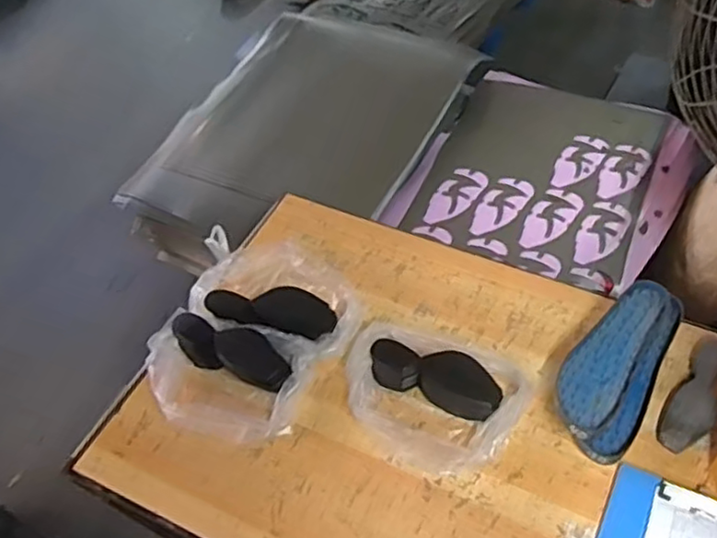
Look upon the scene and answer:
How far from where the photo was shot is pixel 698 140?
1780mm

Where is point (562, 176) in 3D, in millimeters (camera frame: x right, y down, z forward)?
(553, -249, 1722)

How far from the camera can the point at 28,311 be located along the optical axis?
2422 mm

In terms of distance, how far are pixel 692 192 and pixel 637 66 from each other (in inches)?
34.08

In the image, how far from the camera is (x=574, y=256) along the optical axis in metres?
1.548

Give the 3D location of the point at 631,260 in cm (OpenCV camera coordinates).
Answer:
(67.7, -2.2, 155.2)

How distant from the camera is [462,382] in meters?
0.923

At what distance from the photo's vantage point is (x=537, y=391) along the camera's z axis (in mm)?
971

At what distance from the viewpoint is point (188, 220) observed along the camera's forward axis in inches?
66.50

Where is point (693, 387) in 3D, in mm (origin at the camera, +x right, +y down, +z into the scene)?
(496, 175, 913)

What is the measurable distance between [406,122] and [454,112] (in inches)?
10.83

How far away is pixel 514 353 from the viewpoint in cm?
102.2

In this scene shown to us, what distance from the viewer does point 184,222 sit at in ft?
5.518

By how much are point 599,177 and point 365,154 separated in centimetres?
62.8

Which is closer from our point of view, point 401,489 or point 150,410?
point 401,489

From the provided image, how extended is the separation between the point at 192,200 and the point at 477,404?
3.526 ft

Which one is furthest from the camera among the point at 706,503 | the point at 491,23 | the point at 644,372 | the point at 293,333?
the point at 491,23

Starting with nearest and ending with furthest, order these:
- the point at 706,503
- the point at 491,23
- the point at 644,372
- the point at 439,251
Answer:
1. the point at 706,503
2. the point at 644,372
3. the point at 439,251
4. the point at 491,23

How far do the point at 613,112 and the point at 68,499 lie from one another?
6.086 feet

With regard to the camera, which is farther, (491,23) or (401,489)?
(491,23)

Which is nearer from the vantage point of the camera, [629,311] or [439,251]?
[629,311]

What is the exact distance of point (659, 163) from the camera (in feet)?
5.676

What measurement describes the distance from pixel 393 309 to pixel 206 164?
3.022 ft
